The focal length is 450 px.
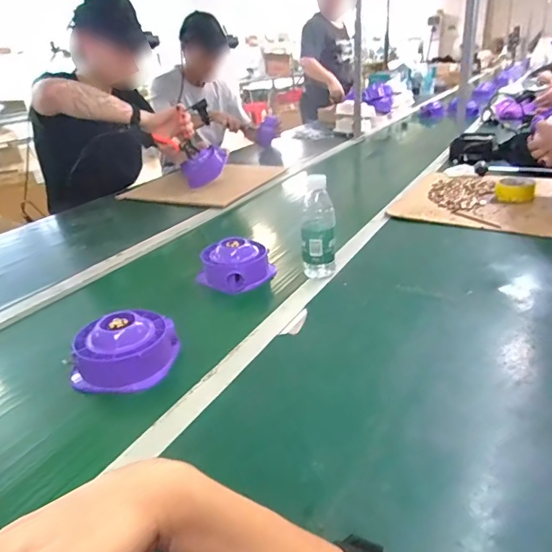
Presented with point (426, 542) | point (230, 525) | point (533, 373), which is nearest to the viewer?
point (230, 525)

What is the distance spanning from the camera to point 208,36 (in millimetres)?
1779

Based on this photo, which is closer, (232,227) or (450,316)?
(450,316)

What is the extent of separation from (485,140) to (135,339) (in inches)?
53.53

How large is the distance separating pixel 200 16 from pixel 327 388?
5.418ft

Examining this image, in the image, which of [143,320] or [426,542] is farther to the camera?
[143,320]

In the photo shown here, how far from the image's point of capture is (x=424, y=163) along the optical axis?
2.38 m

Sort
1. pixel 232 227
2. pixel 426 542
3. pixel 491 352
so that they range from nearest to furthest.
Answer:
1. pixel 426 542
2. pixel 491 352
3. pixel 232 227

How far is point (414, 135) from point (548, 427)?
7.093ft

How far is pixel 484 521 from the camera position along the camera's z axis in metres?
0.41

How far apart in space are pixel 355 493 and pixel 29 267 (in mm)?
853

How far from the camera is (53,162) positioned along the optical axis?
138.2 cm

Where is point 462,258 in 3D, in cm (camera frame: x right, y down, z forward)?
(36.7, -3.3, 89.2)

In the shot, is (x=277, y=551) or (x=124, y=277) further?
(x=124, y=277)

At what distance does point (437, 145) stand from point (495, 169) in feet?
3.89

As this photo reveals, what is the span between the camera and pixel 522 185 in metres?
1.10

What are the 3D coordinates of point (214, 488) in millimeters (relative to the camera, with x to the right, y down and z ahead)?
(-32, 110, 234)

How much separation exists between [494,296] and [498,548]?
1.535 ft

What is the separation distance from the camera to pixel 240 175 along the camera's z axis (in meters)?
1.46

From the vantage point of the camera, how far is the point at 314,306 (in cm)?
74.4

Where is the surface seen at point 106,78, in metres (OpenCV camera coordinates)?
(-0.534, -0.620, 1.424)

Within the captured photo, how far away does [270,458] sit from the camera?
19.03 inches

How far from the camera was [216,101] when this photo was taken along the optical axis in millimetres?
1970
